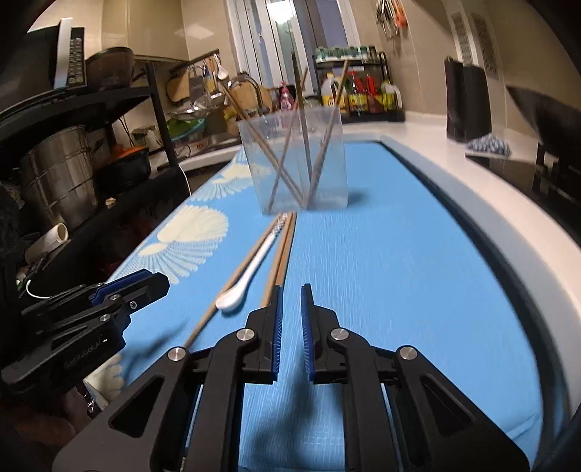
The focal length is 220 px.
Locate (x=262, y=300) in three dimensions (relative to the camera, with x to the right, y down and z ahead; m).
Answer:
(-0.026, 0.058, 0.202)

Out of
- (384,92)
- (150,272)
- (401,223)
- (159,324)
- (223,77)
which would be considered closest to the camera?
(150,272)

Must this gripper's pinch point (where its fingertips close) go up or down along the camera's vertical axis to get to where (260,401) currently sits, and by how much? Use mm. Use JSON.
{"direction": "down", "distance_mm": 72}

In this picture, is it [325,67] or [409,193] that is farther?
[325,67]

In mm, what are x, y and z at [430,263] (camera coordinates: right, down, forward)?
(144, 26, 196)

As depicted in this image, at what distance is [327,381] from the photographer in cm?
6.6

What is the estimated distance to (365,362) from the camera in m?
0.063

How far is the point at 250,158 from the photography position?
0.318 metres

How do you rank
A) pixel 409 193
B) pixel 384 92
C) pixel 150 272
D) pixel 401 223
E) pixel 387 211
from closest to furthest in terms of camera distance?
pixel 150 272, pixel 401 223, pixel 387 211, pixel 409 193, pixel 384 92

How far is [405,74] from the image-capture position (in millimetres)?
703

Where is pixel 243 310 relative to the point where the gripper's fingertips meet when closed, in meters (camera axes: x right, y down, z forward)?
(-0.044, 0.031, 0.066)

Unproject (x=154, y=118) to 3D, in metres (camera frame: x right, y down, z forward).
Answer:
(-0.814, -0.720, 1.014)

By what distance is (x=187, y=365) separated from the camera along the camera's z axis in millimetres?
62

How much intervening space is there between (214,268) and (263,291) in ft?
0.279

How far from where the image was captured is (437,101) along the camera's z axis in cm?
63.1

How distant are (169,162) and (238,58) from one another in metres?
0.888

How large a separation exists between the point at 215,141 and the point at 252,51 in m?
0.680

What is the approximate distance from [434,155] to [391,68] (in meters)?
0.912

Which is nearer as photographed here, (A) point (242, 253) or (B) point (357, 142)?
(A) point (242, 253)

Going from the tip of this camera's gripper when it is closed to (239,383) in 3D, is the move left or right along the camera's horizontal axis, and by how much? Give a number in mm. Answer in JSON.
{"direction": "left", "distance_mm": 17}

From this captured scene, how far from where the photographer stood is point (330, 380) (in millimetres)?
66

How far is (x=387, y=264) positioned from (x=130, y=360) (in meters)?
0.276

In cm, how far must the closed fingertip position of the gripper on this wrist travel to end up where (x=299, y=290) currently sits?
7.7

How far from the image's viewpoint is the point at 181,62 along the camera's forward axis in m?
0.976

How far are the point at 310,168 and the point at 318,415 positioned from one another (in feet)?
0.971

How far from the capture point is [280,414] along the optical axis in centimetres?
11.0

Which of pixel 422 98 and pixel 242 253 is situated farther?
pixel 422 98
